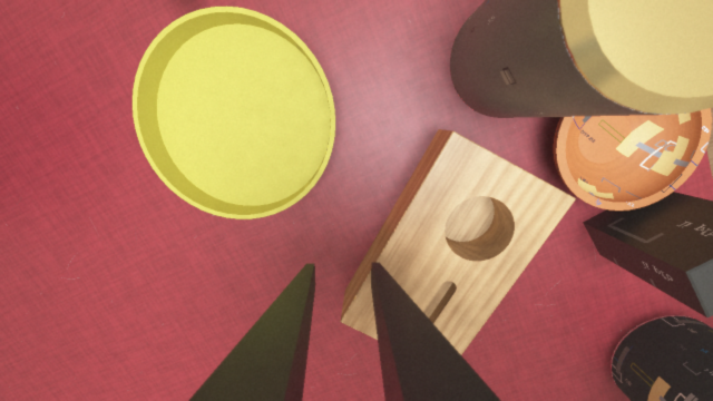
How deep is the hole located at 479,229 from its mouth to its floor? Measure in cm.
3 centimetres
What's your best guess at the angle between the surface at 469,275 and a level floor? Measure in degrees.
0°
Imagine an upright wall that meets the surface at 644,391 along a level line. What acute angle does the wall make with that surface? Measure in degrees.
0°
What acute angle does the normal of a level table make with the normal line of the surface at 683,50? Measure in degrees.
0°
